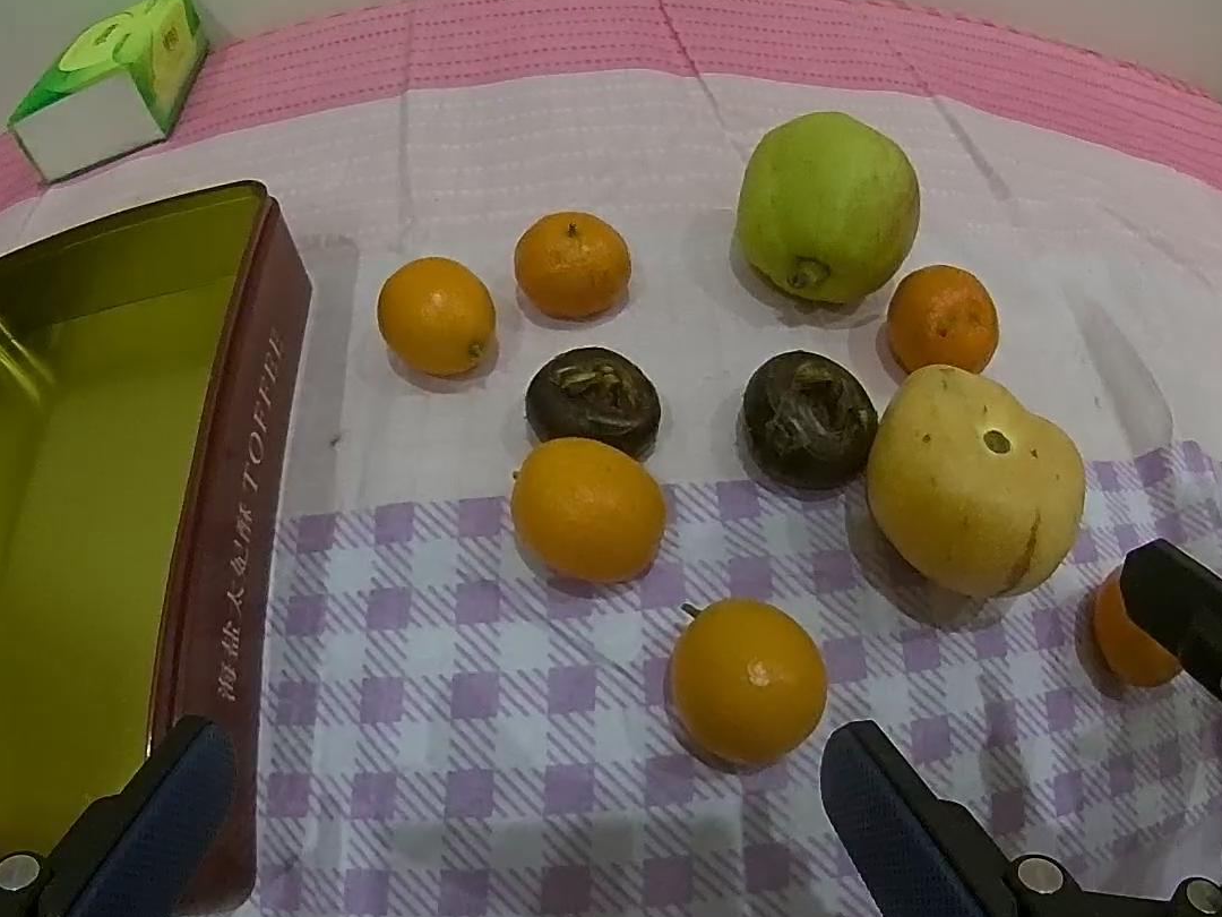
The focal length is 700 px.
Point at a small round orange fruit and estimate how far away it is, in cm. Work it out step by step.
Position in the image: (438, 317)
Edge pixels: (377, 316), (495, 316)
Span in pixels = 495 - 377 = 118 px
Real span ≈ 3.7 cm
Depth = focal length * real span / span in pixels = 700 * 3.7 / 118 = 21.9 cm
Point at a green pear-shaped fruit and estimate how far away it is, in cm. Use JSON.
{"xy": [827, 210], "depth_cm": 18.8}
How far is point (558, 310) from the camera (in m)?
0.224
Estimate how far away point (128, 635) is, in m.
0.194
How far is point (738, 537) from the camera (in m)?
0.192
